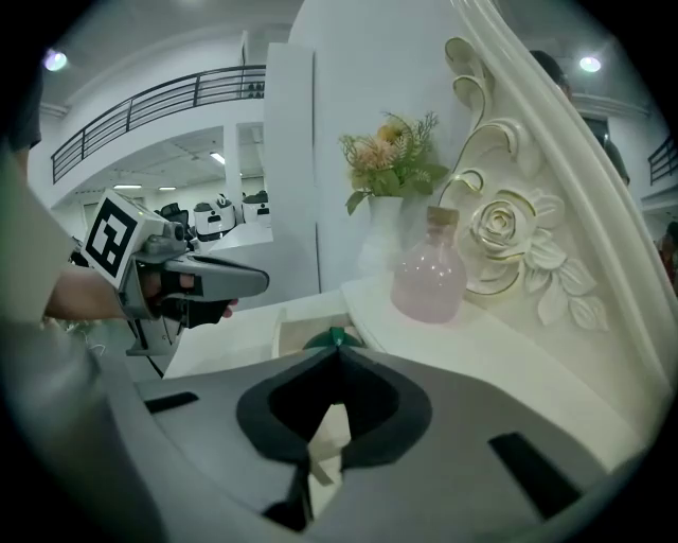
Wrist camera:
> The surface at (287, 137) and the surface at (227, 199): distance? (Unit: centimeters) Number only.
163.6
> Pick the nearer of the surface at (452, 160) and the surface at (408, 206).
surface at (452, 160)
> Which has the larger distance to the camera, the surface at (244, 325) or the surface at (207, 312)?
surface at (244, 325)
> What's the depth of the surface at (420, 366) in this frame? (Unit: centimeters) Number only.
7.3
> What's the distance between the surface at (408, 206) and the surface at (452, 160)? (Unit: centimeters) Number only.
10.2
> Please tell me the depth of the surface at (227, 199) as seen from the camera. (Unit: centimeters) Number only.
173.4
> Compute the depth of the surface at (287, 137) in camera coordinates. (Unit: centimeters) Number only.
63.9
